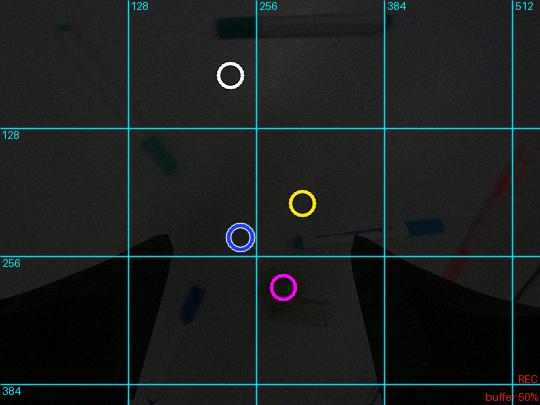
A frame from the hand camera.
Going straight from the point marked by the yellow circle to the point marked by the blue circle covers 5.8cm.
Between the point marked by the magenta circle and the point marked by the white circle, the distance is 16.8cm.
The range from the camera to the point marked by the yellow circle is 26.6cm.
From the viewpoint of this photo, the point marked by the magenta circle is 26.8cm away.
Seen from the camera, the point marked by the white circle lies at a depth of 24.0cm.
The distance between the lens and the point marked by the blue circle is 27.2cm.
